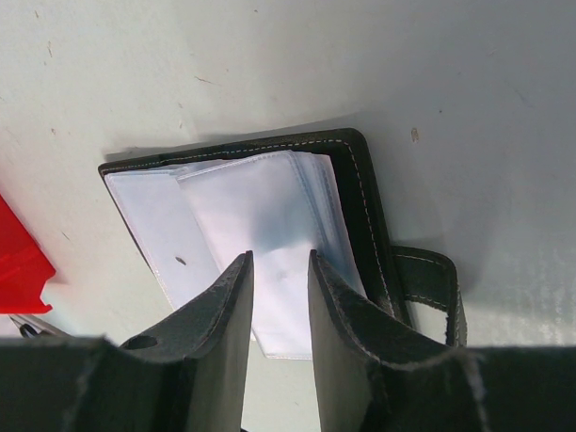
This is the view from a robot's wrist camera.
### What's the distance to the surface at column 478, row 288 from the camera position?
12.0 centimeters

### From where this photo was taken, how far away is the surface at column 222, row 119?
14.6 centimeters

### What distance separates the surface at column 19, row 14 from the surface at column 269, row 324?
18.8 centimeters

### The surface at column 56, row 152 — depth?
24.8 centimeters

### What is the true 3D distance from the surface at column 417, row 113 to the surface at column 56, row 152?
22.8 centimeters

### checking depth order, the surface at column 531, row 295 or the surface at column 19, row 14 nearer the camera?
the surface at column 531, row 295

